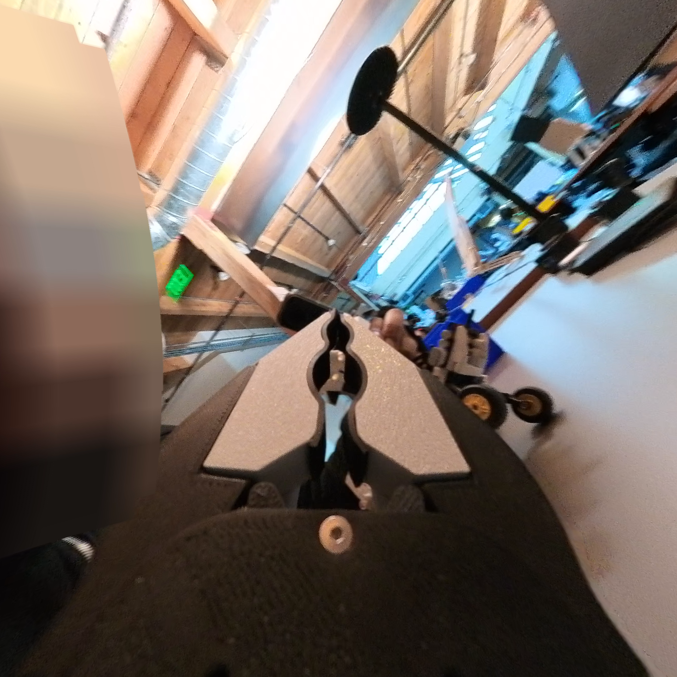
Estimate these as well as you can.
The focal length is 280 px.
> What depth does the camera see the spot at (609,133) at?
Estimated at 189.6 cm.
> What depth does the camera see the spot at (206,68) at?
Estimated at 224.4 cm.
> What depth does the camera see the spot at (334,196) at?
Estimated at 437.1 cm.
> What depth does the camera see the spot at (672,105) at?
Estimated at 157.2 cm.
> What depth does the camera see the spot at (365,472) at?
Estimated at 7.4 cm.
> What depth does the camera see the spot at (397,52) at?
Estimated at 349.1 cm.
